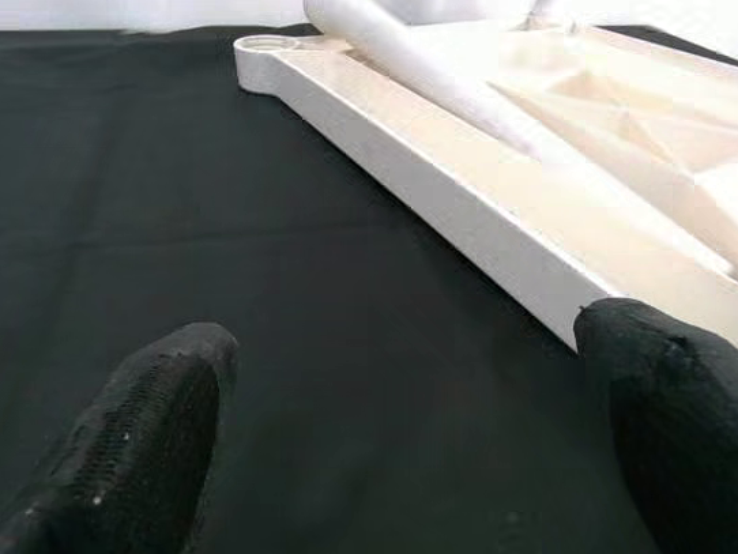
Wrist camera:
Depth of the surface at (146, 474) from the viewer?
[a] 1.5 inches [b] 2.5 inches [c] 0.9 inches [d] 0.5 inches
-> [b] 2.5 inches
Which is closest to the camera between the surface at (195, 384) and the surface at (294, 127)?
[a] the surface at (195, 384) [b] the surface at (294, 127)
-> [a] the surface at (195, 384)
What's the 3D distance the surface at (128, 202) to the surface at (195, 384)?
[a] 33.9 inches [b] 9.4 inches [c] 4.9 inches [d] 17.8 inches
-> [b] 9.4 inches
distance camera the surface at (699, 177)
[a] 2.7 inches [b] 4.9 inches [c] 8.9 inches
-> [c] 8.9 inches
